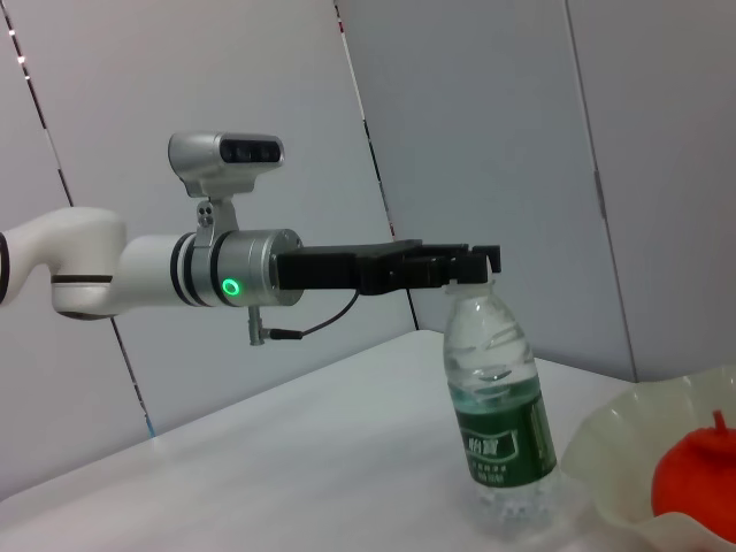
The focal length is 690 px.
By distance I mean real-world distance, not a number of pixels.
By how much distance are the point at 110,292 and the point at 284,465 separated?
9.90 inches

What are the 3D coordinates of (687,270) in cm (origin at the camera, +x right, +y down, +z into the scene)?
(27.6, -0.6, 62.2)

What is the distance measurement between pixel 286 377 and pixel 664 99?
591 mm

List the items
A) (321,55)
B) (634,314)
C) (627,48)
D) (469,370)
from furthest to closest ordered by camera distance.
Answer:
(321,55), (634,314), (627,48), (469,370)

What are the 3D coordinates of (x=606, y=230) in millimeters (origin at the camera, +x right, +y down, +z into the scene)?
(225, -46, 681)

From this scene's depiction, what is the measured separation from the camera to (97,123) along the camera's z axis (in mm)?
820

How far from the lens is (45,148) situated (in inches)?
31.36

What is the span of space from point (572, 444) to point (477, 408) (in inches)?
2.71

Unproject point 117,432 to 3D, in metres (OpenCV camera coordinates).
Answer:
(-0.316, 0.191, 0.862)

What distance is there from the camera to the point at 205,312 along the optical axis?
89.7 cm

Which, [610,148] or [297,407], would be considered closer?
[610,148]

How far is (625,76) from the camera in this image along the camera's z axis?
0.60 metres

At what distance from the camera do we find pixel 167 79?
85.2cm

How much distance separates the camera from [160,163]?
0.86 metres

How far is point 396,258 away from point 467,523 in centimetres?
20.7

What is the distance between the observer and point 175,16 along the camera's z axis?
2.794 feet

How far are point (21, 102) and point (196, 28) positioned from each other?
222 mm

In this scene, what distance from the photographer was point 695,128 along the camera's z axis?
0.57 m

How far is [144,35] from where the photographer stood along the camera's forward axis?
83.7cm

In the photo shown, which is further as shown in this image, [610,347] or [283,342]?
[283,342]

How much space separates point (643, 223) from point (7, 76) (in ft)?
2.26

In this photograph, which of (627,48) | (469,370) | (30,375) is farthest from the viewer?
(30,375)

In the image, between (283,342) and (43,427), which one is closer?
(43,427)
